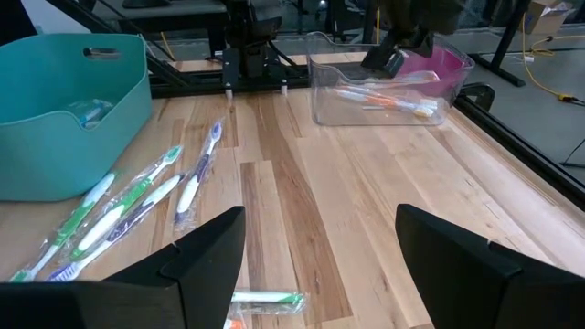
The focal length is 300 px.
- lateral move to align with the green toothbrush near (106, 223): left by 22 cm
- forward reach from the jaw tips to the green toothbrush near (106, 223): 18 cm
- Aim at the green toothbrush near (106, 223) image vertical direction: down
